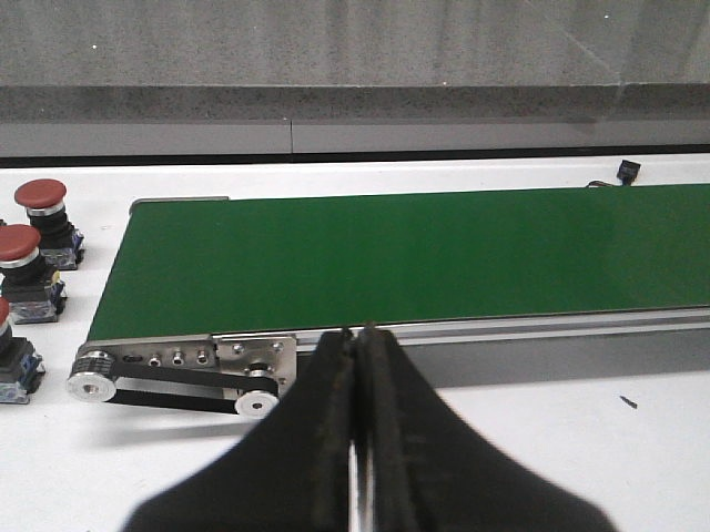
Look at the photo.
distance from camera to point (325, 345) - 109 mm
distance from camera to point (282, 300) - 365 mm
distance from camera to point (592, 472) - 353 mm
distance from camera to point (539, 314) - 365 mm
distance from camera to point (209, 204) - 449 mm
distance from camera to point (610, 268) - 402 mm
